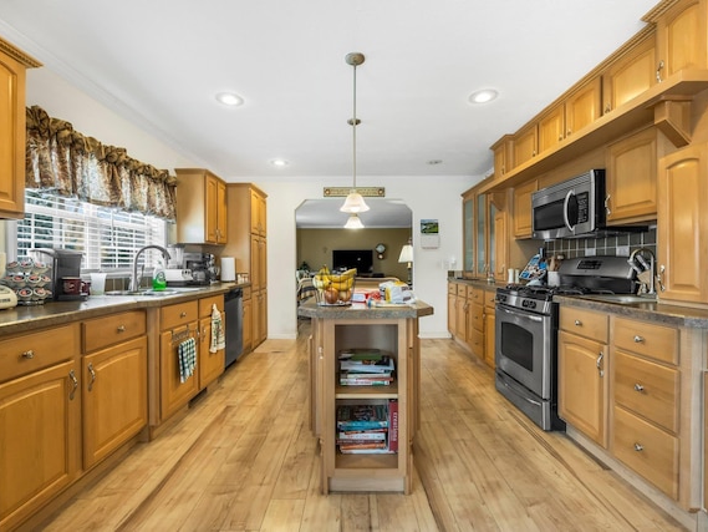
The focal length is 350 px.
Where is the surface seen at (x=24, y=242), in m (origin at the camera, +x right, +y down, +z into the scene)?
(-1.99, -0.14, 2.12)

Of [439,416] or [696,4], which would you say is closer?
[696,4]

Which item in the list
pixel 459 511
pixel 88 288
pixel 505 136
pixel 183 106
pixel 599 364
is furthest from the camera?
pixel 505 136

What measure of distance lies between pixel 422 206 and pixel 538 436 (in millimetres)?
3582

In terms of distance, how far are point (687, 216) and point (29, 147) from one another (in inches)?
135

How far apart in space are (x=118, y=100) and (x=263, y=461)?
289 cm

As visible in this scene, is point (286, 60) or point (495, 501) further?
point (286, 60)

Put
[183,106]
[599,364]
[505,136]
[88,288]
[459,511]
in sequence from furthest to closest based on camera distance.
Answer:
[505,136] > [183,106] > [88,288] > [599,364] > [459,511]

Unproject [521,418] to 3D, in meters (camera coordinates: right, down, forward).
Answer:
(1.22, 1.10, 2.52)

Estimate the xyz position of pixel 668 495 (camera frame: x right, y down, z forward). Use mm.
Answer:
(1330, 968, 1468)

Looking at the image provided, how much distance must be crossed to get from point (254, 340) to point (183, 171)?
2.18 meters

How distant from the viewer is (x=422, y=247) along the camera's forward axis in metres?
5.23

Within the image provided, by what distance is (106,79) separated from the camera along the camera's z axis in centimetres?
246

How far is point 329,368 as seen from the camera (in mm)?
1654

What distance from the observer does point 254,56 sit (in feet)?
7.17

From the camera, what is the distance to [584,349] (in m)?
2.03

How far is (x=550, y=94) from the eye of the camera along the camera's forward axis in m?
2.68

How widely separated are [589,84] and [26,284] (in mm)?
3631

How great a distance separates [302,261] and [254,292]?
7.33 metres

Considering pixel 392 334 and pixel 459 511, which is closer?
pixel 459 511

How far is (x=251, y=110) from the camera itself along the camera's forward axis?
295 cm

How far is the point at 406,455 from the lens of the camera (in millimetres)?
1696

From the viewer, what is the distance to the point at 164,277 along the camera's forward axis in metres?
3.25
